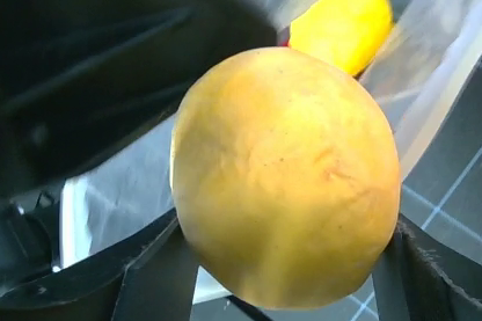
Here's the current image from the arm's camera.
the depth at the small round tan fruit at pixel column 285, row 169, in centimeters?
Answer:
9.6
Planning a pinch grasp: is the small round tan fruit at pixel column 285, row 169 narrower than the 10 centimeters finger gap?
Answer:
Yep
